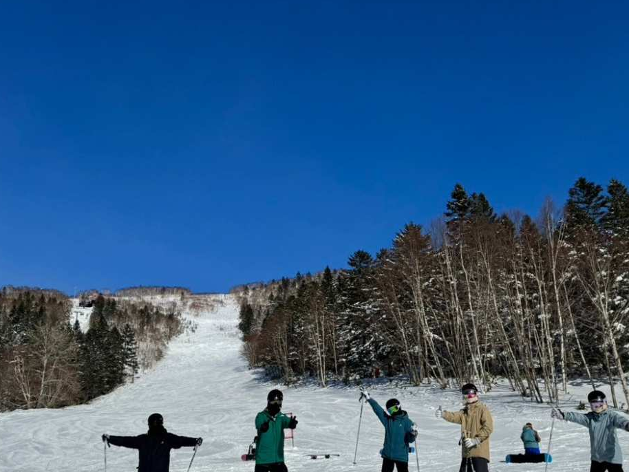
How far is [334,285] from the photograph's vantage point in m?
68.3

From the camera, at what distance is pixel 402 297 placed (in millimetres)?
45346

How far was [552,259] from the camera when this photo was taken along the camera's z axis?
95.4ft

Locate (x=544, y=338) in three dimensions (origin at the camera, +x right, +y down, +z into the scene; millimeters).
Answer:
(14635, 6555, 35266)

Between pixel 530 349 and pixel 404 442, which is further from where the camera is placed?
pixel 530 349

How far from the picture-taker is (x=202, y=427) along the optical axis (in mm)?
25366

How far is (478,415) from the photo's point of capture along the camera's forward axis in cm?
795

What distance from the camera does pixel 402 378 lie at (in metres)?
49.4

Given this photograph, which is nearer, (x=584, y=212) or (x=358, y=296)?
(x=584, y=212)

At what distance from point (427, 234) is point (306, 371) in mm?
36321

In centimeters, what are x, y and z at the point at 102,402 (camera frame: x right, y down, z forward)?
(-2621, 2084, 7296)

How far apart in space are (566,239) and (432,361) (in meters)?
19.6

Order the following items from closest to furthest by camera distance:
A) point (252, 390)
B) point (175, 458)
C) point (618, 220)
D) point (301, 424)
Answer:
point (175, 458) < point (301, 424) < point (618, 220) < point (252, 390)

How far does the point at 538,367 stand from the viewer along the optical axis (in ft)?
133

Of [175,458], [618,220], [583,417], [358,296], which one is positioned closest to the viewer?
[583,417]

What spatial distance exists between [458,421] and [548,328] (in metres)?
25.7

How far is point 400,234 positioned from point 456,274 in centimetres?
592

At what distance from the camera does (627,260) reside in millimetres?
29818

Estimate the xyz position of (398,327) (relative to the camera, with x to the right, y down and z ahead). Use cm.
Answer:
(665, 729, 4465)

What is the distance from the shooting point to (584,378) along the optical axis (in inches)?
1521

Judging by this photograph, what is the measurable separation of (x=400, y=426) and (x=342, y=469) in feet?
25.8

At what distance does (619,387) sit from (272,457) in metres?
29.4

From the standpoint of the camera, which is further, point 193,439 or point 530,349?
point 530,349
